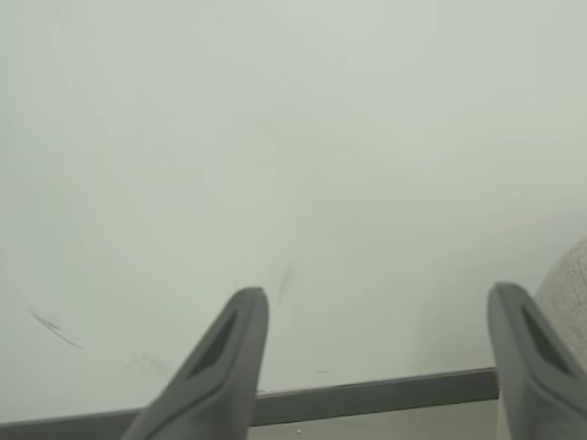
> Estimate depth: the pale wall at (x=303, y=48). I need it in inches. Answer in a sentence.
In this image, the depth of the pale wall at (x=303, y=48) is roughly 20.3 in.
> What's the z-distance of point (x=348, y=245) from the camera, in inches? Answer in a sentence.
Point (x=348, y=245) sits 23.0 in from the camera.
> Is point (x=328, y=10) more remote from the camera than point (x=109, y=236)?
no
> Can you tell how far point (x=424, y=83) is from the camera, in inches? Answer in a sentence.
By my estimate, point (x=424, y=83) is 20.2 in from the camera.
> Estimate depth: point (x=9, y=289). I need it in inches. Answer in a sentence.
From the viewpoint of this photo, point (x=9, y=289) is 25.3 in away.
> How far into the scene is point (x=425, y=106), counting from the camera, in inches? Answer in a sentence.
Measured from the camera, point (x=425, y=106) is 20.5 in away.
